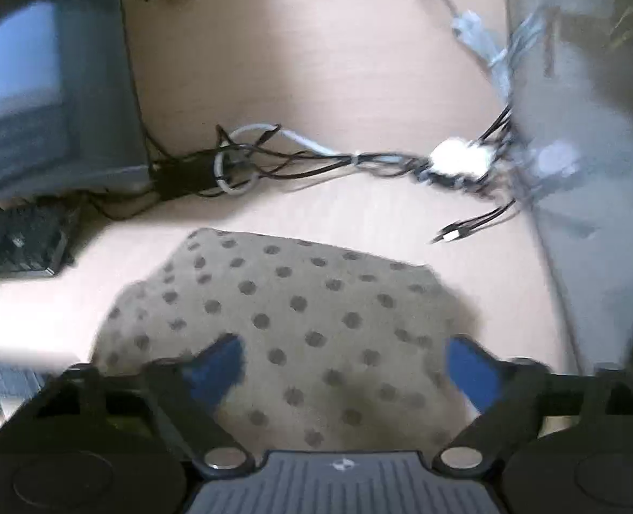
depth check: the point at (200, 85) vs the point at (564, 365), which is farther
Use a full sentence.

Comparing the point at (200, 85) with the point at (564, 365), the object at greater depth is the point at (200, 85).

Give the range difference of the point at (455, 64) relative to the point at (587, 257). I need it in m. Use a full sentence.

The depth of the point at (455, 64) minus the depth of the point at (587, 257) comes out to 0.245 m.

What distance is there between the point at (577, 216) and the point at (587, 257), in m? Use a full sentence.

Measured in 3D, the distance from the point at (577, 216) to the point at (587, 257) is 0.031 m.

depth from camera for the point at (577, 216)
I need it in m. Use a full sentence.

The point at (577, 216) is at a depth of 0.197 m.

